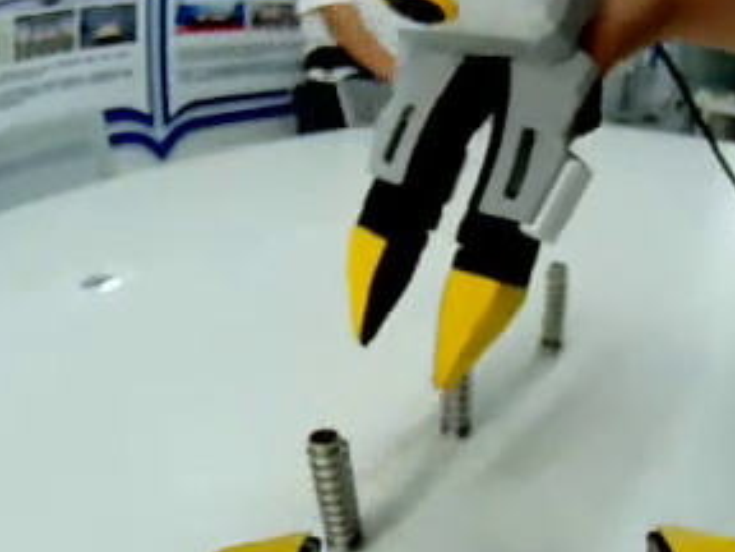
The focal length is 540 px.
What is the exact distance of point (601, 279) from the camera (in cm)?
43.2

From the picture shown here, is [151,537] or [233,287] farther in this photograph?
[233,287]

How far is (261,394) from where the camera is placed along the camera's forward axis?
0.310 meters

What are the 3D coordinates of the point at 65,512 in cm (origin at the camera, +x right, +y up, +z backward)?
(-15.4, -11.1, -21.8)

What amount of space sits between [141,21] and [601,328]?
2236 mm

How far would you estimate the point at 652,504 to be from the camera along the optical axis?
20.2 centimetres

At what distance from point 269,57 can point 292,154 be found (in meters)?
1.611

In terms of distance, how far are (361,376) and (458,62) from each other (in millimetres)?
193

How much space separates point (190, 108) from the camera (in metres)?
2.245

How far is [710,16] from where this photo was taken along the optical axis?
0.186 metres

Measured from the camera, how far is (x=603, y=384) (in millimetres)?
294

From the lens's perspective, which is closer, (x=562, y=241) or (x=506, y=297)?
(x=506, y=297)

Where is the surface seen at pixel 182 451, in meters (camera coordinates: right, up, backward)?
(-0.101, -0.090, -0.264)

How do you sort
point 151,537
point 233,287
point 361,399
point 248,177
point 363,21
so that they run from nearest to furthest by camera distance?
point 151,537 → point 361,399 → point 233,287 → point 248,177 → point 363,21

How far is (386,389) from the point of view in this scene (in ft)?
1.012

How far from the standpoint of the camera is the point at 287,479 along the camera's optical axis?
243 mm

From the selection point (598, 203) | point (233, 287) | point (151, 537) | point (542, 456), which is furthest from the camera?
point (598, 203)

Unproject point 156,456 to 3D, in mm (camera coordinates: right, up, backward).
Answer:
(-114, -92, -260)

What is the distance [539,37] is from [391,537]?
0.648 ft

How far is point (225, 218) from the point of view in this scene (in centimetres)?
66.2

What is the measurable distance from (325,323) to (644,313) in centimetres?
24.1

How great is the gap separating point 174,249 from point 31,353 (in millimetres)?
231

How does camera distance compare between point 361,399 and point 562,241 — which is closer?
point 361,399
